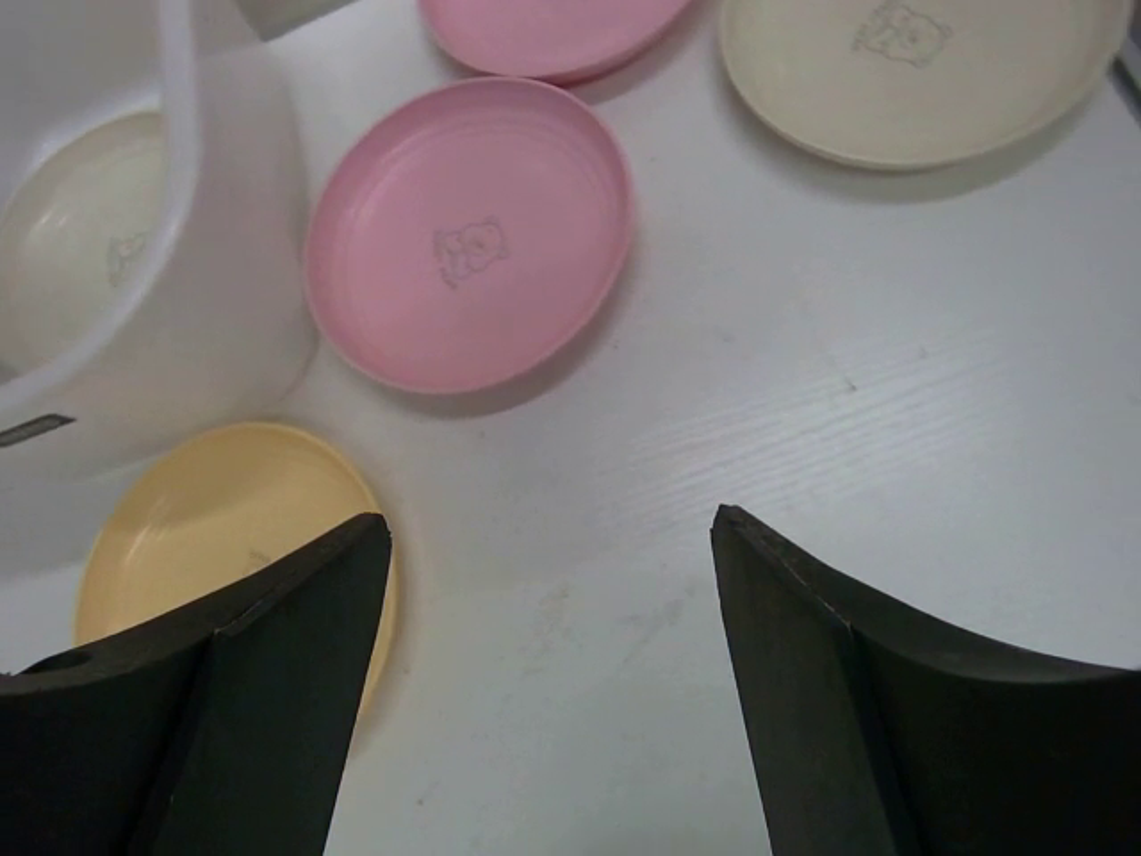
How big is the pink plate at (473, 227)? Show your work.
True size ~ 19.9 cm
Edge pixels: (337, 345), (601, 125)
Apparent size = sqrt((601 - 337)**2 + (345 - 125)**2) = 344 px
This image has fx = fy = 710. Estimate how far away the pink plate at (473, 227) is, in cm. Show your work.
Depth = focal length * true size / apparent size = 710 * 19.9 / 344 = 41.1 cm
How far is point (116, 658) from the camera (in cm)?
7.4
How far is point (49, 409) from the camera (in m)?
0.306
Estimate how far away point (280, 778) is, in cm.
9.5
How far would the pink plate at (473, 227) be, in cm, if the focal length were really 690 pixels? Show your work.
Depth = focal length * true size / apparent size = 690 * 19.9 / 344 = 39.9 cm
